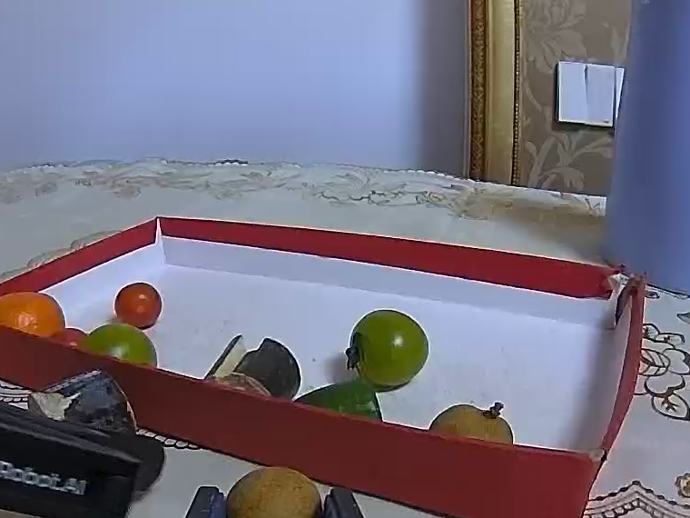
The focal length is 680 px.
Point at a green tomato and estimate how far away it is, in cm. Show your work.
Location: (389, 341)
Opposite edges: (359, 320), (415, 375)
Size in the image = √((415 - 359)² + (375 - 320)²) = 78 px
True size ≈ 3.5 cm
Distance = focal length · true size / size in the image = 680 · 3.5 / 78 = 30.5 cm
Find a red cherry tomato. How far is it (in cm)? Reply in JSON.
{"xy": [136, 304], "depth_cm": 37.1}
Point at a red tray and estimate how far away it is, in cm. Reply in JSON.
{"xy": [540, 329], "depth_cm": 35.3}
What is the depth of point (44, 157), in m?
1.23
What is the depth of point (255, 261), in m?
0.45
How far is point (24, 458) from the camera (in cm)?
14.6
